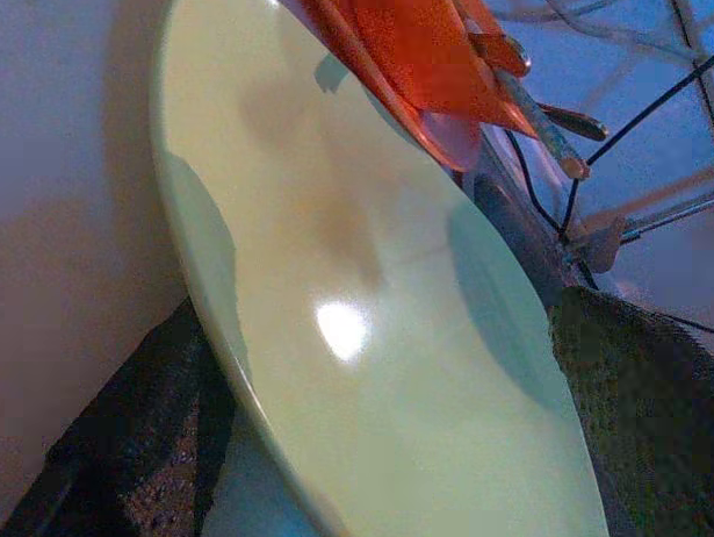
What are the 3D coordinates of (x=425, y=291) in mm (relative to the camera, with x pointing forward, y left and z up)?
(189, -27, -10)

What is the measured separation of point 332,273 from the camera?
0.455 ft

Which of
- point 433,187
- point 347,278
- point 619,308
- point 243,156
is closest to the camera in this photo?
point 619,308

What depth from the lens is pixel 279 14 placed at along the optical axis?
0.16 metres

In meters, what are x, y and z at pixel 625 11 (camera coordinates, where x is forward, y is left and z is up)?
(0.473, -0.271, 0.260)

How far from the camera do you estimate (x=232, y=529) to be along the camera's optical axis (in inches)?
3.21

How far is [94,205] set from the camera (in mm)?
90

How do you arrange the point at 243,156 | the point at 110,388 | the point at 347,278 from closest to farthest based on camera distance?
the point at 110,388 < the point at 243,156 < the point at 347,278

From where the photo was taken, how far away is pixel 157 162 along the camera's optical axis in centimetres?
7.9

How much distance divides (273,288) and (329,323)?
24 millimetres

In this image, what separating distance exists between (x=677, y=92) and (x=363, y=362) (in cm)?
56.1

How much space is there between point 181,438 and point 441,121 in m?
0.25

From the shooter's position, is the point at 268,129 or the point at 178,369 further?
the point at 268,129

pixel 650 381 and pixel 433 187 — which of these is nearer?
pixel 650 381

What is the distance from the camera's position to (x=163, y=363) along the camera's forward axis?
0.07m

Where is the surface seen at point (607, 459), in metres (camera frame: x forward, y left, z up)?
(0.080, -0.043, -0.033)

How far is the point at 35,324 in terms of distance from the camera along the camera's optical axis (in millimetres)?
75

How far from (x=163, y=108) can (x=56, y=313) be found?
0.04 meters

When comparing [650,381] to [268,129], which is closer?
[650,381]

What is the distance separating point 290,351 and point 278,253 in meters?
0.03

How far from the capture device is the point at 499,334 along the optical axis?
22.2 cm

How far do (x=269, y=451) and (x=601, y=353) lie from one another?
2.35 inches

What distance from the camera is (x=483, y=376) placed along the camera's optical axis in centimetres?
19.1
